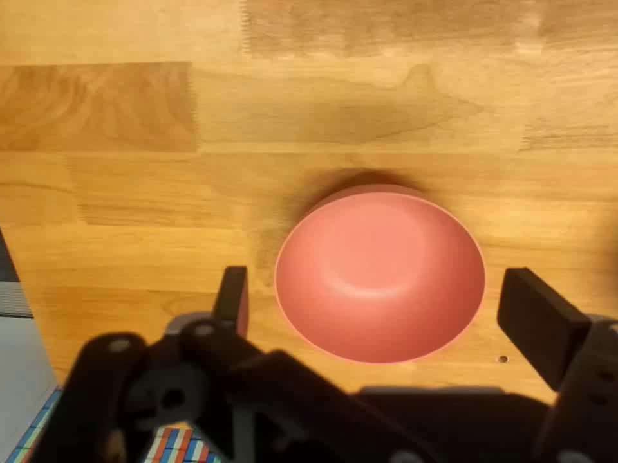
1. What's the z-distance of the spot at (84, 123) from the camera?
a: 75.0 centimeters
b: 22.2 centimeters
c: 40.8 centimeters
c
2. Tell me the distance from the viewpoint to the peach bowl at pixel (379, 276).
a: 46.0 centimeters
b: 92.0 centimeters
a
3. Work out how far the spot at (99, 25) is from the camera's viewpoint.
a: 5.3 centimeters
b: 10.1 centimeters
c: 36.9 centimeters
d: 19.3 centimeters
c
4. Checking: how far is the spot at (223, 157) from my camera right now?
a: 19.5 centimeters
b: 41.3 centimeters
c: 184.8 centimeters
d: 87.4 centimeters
b
